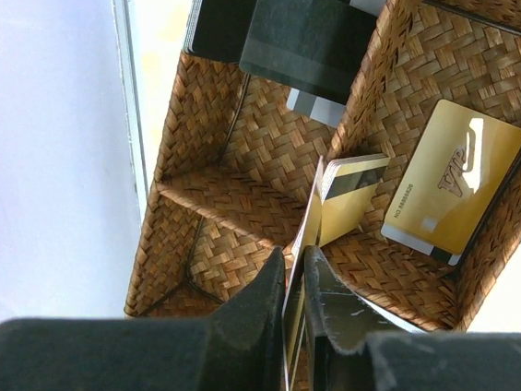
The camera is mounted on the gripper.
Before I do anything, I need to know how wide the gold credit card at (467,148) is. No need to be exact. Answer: 6 cm.
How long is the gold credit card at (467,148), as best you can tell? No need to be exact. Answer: 10 cm.
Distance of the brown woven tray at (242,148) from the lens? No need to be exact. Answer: 31 cm.
